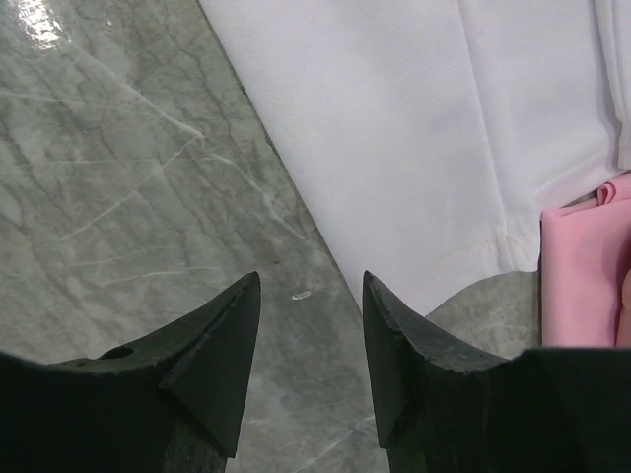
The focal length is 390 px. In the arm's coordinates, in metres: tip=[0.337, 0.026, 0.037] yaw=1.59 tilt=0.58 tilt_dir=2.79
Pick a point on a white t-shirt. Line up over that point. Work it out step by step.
White t-shirt: pixel (428, 123)
Going straight down, the gripper lands at: (298, 256)
Gap right in the picture ≈ 0.058 m
Gap up in the picture ≈ 0.057 m
Picture right, in the arm's axes = (cos(yaw), sin(yaw)) = (cos(1.59), sin(1.59)) = (-0.019, 1.000)
Picture up, in the arm's axes = (-sin(yaw), cos(yaw)) = (-1.000, -0.019)
Move = gap right × picture right + gap up × picture up = 0.058 × (-0.019, 1.000) + 0.057 × (-1.000, -0.019) = (-0.058, 0.057) m
Goal = tip + move = (0.337, 0.026) + (-0.058, 0.057) = (0.279, 0.083) m
Length of the move = √((-0.058)² + 0.057²) = 0.081 m
Lined up before the move (within 0.02 m)? 0.081 ≥ 0.02, so no
